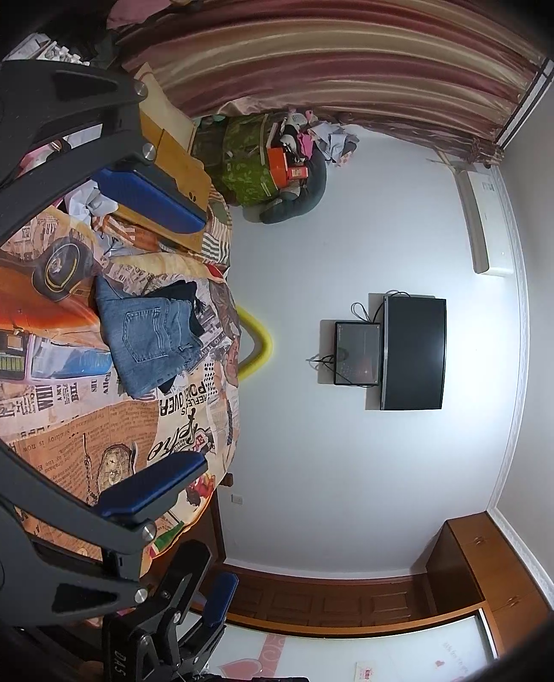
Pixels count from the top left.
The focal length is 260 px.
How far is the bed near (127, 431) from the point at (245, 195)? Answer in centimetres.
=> The distance is about 161 cm.
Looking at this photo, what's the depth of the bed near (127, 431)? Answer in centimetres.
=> About 48 cm from the camera.
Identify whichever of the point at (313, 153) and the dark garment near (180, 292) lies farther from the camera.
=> It would be the point at (313, 153).
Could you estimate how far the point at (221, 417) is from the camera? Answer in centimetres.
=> That's 94 cm.
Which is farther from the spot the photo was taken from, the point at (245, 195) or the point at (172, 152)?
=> I think the point at (245, 195).
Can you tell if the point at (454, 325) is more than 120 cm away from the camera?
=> Yep
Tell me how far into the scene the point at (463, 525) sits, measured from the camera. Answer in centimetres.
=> Its depth is about 138 cm.
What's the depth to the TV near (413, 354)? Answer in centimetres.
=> About 154 cm from the camera.
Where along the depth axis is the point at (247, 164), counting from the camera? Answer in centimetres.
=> 130 cm from the camera.
